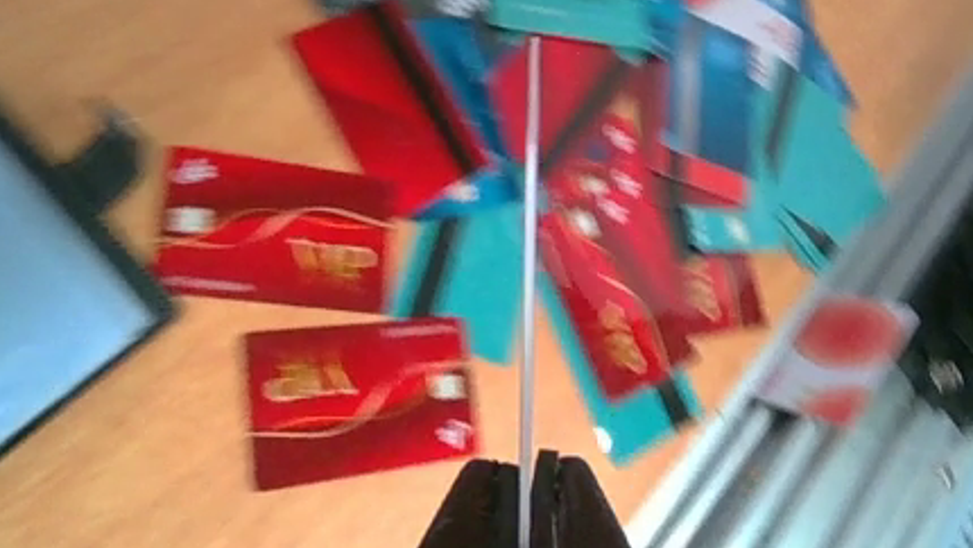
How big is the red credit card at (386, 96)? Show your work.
True size: about 8.4 cm
Edge pixels: (338, 17), (443, 191)
Size in the image = sqrt((443 - 338)^2 + (191 - 17)^2) = 203 px
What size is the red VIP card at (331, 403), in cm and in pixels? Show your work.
True size: about 8.3 cm
Edge pixels: (249, 411), (472, 392)
Size in the image = sqrt((472 - 249)^2 + (411 - 392)^2) = 224 px
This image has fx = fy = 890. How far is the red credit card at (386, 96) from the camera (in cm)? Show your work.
Depth = focal length * true size / size in the image = 890 * 8.4 / 203 = 36.8 cm
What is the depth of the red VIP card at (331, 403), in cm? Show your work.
Depth = focal length * true size / size in the image = 890 * 8.3 / 224 = 33.0 cm
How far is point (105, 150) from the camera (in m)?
0.30
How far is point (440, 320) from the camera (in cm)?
34.3
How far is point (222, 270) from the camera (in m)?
0.31
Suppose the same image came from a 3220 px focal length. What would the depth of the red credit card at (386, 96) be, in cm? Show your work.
Depth = focal length * true size / size in the image = 3220 * 8.4 / 203 = 133.2 cm
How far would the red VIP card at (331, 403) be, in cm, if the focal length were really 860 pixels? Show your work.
Depth = focal length * true size / size in the image = 860 * 8.3 / 224 = 31.9 cm
